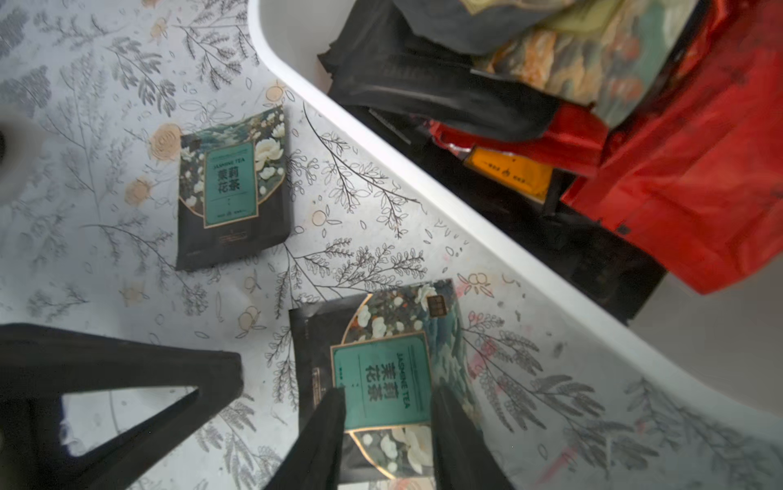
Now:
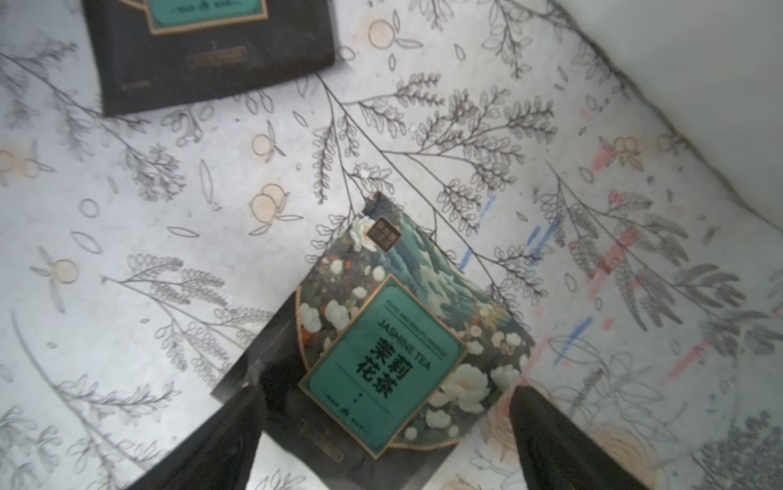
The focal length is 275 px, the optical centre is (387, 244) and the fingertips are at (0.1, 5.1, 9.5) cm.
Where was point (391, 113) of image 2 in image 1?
[321, 262]
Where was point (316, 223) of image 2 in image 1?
[273, 332]
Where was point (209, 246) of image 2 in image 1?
[213, 344]
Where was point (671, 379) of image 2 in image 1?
[543, 482]
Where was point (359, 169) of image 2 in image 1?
[301, 297]
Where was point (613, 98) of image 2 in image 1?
[465, 247]
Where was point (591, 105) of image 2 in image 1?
[449, 253]
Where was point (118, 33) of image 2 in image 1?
[190, 228]
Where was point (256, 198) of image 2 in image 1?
[242, 314]
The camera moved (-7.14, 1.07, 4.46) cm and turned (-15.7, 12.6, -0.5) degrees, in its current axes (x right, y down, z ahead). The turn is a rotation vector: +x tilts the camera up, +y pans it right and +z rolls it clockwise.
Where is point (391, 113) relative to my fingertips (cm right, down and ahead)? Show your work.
Same point in image 1: (321, 262)
Lens distortion: small
With the camera's turn undone = (321, 262) rotated by (15.7, -12.6, 0.5) degrees = (250, 183)
Disparity in x = 250 - 391 = -141 px
Pixels from centre = 250 - 387 = -137 px
Depth = (focal length * move right - pixels from centre * move ahead) / disparity = (275 * (-7.14) - (-137) * 4.46) / (-141) = (-1963.5 - (-611.02)) / (-141) = -1352.48 / (-141) = 9.6 cm
Right of the camera: about 0.1 cm
Down from the camera: about -4.3 cm
Offset = (right, down, depth) - fingertips = (0.1, -4.3, 9.6) - (0.1, 5.1, 9.5) = (0.0, -9.4, 0.1) cm
Is that point where the fingertips would close? no
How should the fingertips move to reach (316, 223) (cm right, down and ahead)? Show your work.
Same point in image 1: (273, 332)
Lens distortion: small
With the camera's turn undone = (273, 332) rotated by (15.7, -12.6, 0.5) degrees = (201, 258)
Disparity in x = 201 - 316 = -115 px
Pixels from centre = 201 - 387 = -186 px
Depth = (focal length * move right - pixels from centre * move ahead) / disparity = (275 * (-7.14) - (-186) * 4.46) / (-115) = (-1963.5 - (-829.56)) / (-115) = -1133.94 / (-115) = 9.9 cm
Right of the camera = (x - centre x) * depth / focal length = (316 - 387) * 9.9 / 275 = -2.6 cm
Down from the camera = (y - centre y) * depth / focal length = (223 - 244) * 9.9 / 275 = -0.8 cm
Offset = (right, down, depth) - fingertips = (-2.6, -0.8, 9.9) - (0.1, 5.1, 9.5) = (-2.7, -5.9, 0.4) cm
Is that point where the fingertips would close? no
